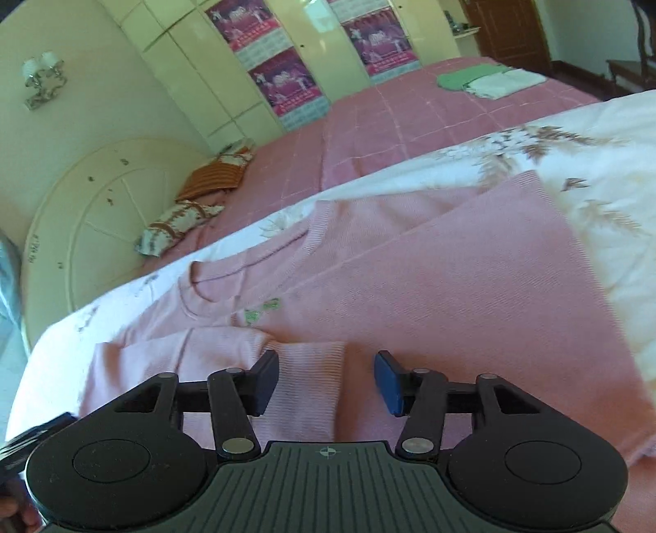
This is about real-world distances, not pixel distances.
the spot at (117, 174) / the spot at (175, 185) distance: 0.424 m.
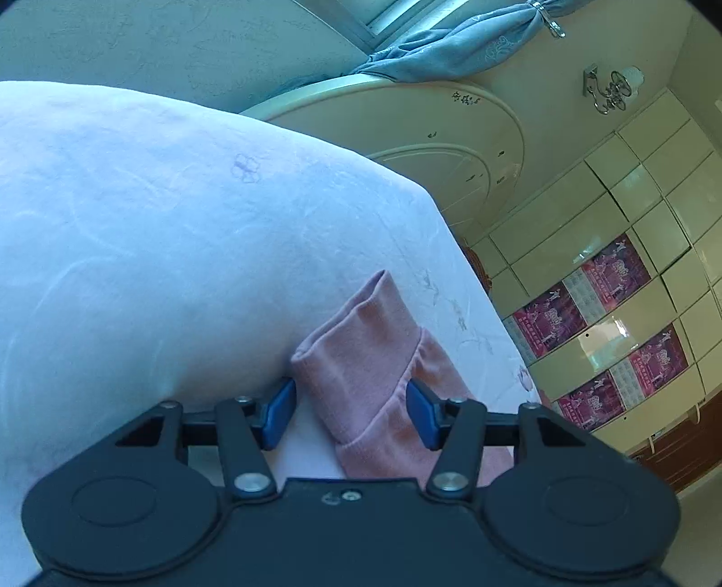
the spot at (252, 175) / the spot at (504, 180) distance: 1.500 m.
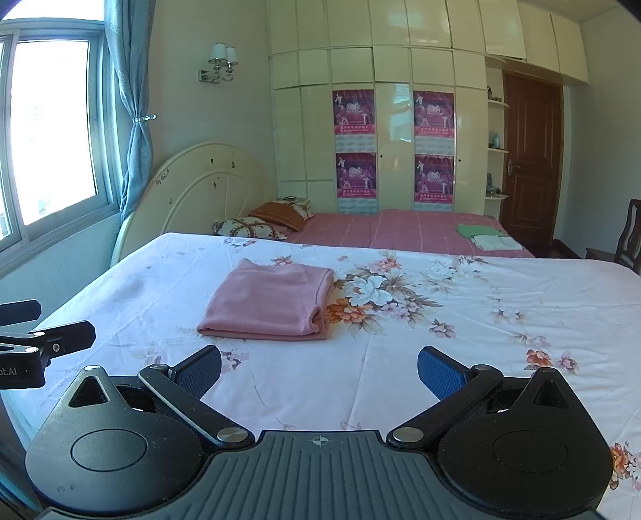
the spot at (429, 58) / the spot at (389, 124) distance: 0.784 m.
